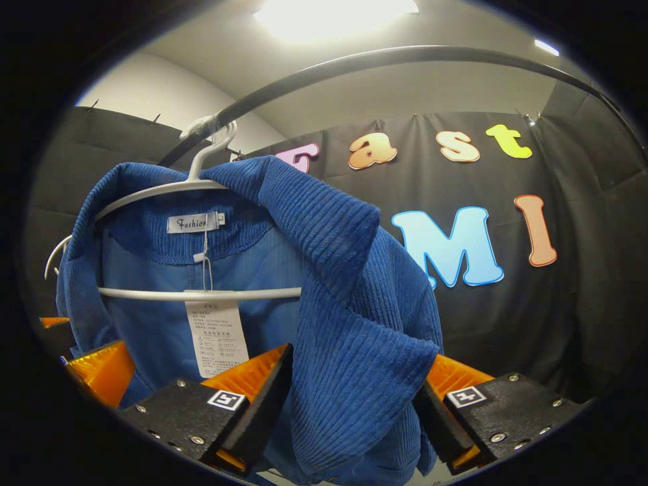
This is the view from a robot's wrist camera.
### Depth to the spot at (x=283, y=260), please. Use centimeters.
About 15.9 cm from the camera.

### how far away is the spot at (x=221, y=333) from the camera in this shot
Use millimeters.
I'd estimate 146 mm.

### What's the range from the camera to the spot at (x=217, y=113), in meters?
0.150 m or so.

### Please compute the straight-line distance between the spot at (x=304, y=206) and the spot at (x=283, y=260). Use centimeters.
Around 6.8 cm, point to point.

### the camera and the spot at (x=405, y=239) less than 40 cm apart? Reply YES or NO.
NO

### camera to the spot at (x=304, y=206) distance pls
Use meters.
0.105 m from the camera.

